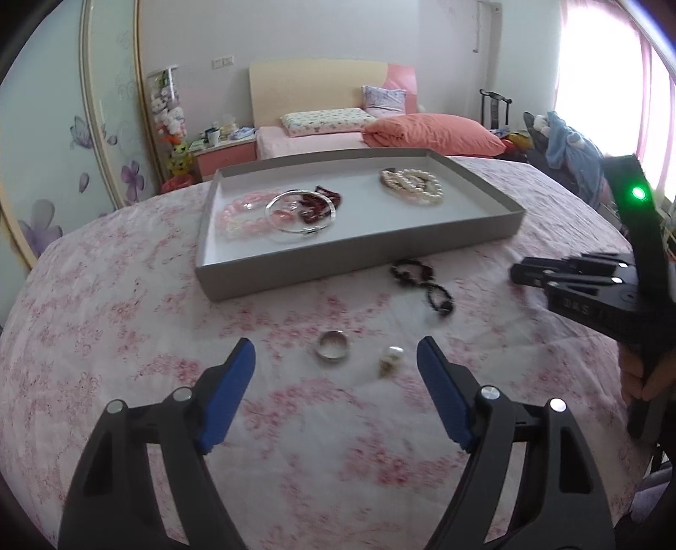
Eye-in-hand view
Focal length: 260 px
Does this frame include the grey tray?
yes
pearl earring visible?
yes
